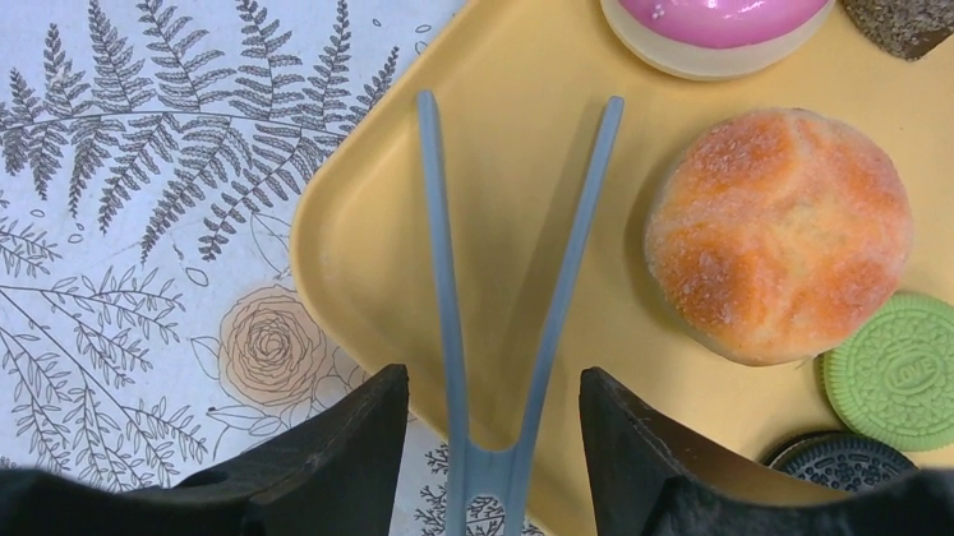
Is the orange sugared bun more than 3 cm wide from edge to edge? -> Yes.
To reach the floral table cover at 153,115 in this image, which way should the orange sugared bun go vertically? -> Up.
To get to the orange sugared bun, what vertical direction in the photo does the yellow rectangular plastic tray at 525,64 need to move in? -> Down.
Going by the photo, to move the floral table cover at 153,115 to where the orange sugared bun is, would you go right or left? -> Right.
